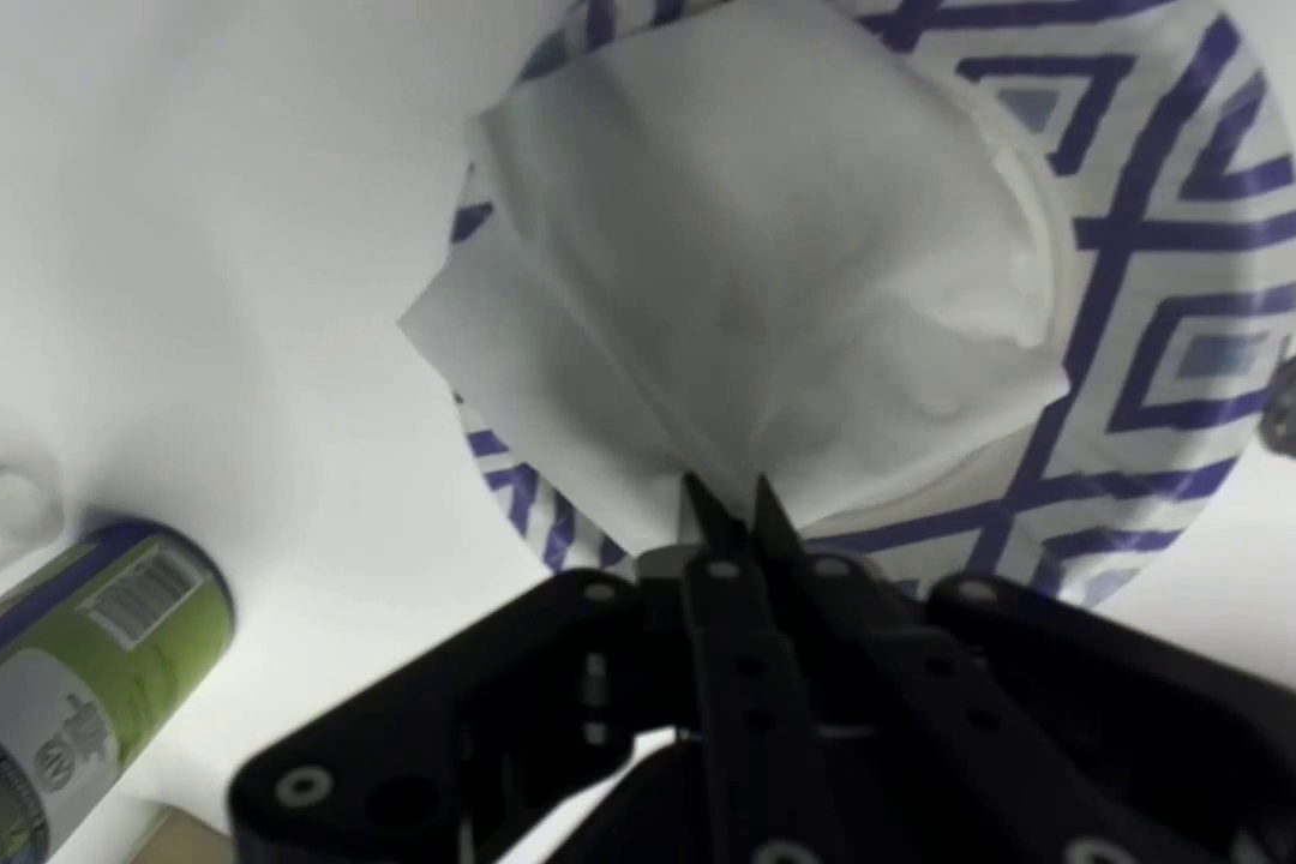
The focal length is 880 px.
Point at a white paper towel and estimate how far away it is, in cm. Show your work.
Location: (735, 304)
Opposite edges: (489, 418), (979, 137)
Apparent span = sqrt((979 - 489)**2 + (418 - 137)**2) = 565 px
Actual span ~ 10.4 cm
Depth = focal length * actual span / apparent span = 880 * 10.4 / 565 = 16.2 cm
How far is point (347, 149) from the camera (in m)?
0.200
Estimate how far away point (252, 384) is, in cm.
22.5
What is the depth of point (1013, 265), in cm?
16.2
